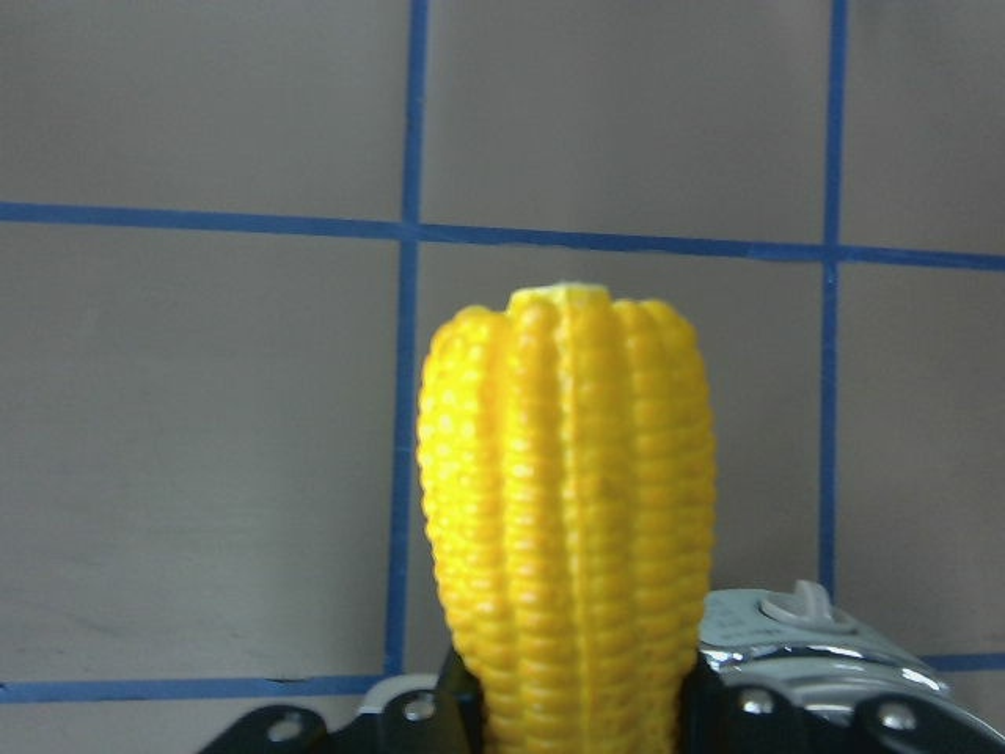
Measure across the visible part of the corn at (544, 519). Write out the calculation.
Physical size ≈ 4.7 cm
Endpoints: (426, 519), (712, 519)
Size in the image = 712 - 426 = 286 px
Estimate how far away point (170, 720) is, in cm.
36.0
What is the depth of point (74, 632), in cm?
35.7
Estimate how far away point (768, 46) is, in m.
0.424
